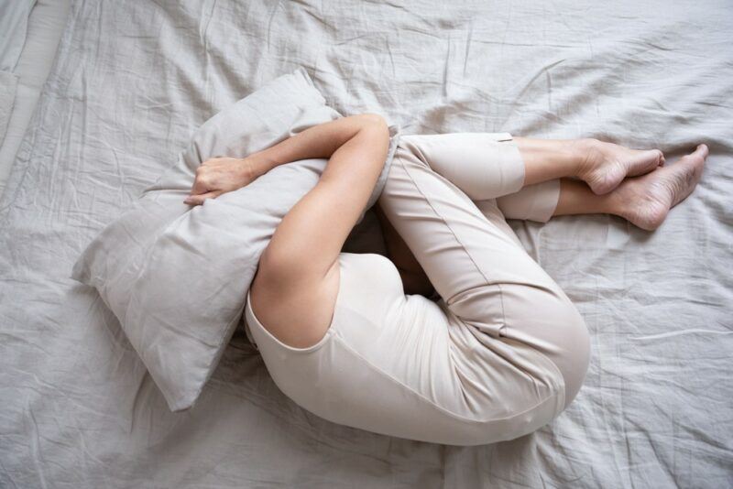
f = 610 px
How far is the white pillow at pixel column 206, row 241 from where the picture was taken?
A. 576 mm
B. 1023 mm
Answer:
B.
